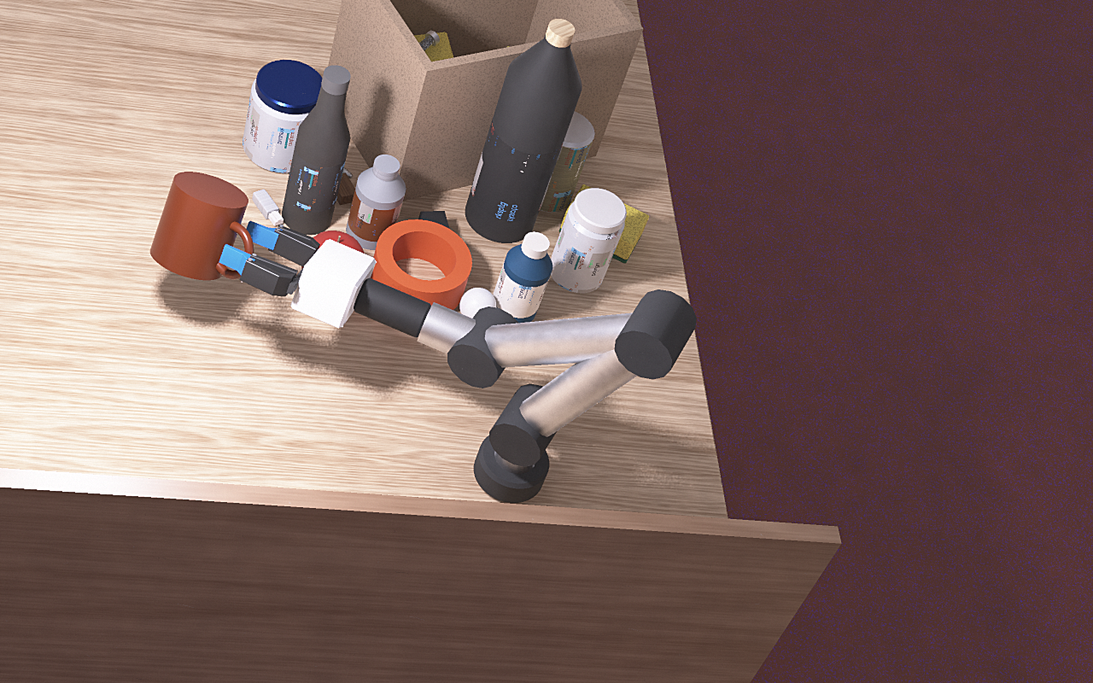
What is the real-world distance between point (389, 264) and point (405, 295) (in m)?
0.164

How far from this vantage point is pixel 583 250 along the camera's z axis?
7.162 ft

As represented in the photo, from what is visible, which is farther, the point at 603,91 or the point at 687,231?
the point at 687,231

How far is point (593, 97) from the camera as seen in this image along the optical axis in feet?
7.563

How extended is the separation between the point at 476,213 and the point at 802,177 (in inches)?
52.39

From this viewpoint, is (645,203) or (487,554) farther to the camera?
(645,203)

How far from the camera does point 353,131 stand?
2.308m

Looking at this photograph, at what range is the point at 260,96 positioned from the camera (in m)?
2.178

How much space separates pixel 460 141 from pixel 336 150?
193mm

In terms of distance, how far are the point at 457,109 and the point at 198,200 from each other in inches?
15.03

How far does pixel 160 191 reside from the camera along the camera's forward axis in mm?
2185

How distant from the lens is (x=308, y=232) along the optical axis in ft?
7.202

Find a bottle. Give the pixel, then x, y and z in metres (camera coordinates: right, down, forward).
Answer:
[525,137], at (-0.024, -0.234, 2.134)

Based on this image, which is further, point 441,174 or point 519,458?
point 441,174

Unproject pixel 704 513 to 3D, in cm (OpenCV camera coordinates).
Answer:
(17.6, 19.3, 207.8)

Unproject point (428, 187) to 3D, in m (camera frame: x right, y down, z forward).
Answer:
(-0.145, -0.189, 2.276)

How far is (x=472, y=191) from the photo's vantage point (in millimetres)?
2250

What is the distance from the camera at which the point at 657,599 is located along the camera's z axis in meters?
1.850
